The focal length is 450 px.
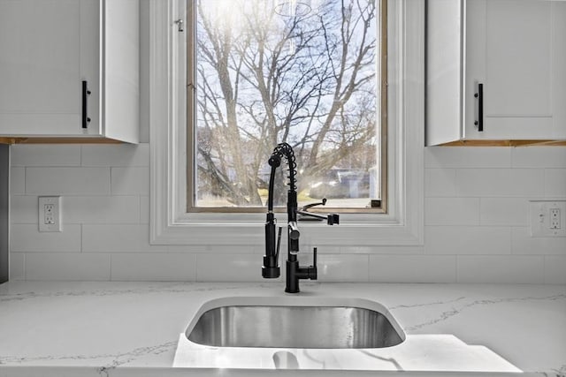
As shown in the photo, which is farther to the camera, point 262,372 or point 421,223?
point 421,223

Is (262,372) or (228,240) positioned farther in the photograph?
(228,240)

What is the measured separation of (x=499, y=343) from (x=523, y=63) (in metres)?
0.78

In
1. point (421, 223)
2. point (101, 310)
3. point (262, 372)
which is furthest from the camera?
point (421, 223)

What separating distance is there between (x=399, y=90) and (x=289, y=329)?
0.93 meters

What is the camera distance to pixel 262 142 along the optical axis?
1.74 metres

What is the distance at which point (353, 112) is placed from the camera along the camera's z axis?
1746mm

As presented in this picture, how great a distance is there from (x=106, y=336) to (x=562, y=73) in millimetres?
1399

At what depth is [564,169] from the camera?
162 cm

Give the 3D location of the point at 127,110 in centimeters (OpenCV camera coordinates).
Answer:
(-52, -26, 151)

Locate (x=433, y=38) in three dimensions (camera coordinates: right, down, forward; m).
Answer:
(0.51, -0.51, 1.55)

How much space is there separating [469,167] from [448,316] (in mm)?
617

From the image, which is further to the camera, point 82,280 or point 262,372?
point 82,280

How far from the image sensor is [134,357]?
0.96 meters

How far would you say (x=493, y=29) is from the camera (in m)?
1.30

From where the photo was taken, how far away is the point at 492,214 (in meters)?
1.63

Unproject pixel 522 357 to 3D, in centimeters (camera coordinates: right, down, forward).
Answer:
(51, 36, 96)

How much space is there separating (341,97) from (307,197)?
41 cm

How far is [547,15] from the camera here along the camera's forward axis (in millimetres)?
1289

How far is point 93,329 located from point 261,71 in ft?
3.55

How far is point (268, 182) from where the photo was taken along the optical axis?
5.73 feet

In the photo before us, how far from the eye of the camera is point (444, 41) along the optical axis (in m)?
1.45

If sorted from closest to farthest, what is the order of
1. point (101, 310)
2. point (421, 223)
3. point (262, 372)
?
1. point (262, 372)
2. point (101, 310)
3. point (421, 223)
